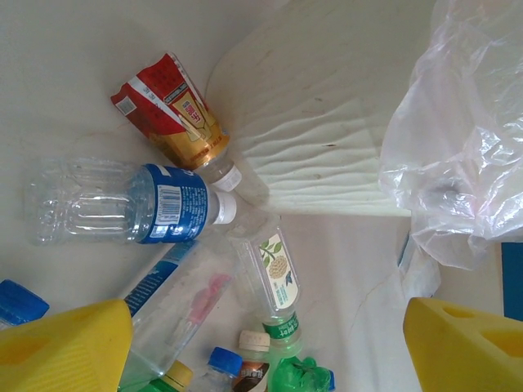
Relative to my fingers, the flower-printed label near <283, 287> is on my right.
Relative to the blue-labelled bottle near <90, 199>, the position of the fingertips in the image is lower.
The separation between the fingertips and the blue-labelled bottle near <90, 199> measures 162 millimeters.
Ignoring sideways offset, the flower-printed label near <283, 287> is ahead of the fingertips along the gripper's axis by 180 millimeters.
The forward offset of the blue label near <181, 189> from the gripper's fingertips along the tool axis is 157 millimeters.
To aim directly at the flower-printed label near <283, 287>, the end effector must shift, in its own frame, down.
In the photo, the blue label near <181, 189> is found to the left of the gripper.
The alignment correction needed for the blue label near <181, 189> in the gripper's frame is 65 millimeters left and 32 millimeters down.
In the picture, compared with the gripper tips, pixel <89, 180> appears higher.
